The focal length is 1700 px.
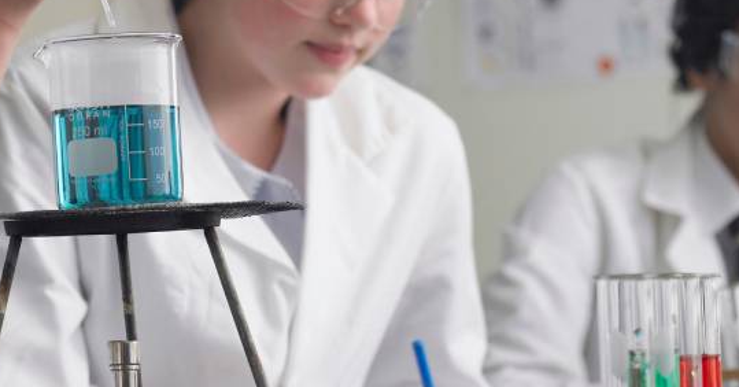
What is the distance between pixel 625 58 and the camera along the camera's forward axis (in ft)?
13.6

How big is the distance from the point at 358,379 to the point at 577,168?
130 centimetres

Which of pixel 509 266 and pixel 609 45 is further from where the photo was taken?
pixel 609 45

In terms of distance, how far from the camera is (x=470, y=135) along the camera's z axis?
4240 millimetres

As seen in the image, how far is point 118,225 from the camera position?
1036 mm

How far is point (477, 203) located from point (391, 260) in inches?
79.2

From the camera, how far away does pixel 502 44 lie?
13.8 feet

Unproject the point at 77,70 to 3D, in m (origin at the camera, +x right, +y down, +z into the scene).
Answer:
(-0.19, -0.08, 1.12)

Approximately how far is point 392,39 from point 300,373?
7.35 ft

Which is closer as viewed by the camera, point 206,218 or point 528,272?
point 206,218

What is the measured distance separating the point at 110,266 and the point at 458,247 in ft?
2.00

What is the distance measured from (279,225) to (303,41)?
9.9 inches

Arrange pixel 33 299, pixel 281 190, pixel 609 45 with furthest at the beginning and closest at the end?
pixel 609 45
pixel 281 190
pixel 33 299

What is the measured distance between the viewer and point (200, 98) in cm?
216

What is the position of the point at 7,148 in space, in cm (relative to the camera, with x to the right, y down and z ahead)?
(-41, -5, 191)

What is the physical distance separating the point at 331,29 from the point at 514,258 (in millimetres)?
1335

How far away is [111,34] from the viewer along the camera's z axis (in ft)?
3.67

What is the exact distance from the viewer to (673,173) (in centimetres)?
336

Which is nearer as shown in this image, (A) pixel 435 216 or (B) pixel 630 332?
(B) pixel 630 332

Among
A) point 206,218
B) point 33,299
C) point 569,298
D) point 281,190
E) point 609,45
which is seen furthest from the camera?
point 609,45

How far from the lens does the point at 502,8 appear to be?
4.20m

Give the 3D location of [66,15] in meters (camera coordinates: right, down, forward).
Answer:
(-0.76, -0.45, 4.20)

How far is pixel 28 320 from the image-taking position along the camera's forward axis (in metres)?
1.82
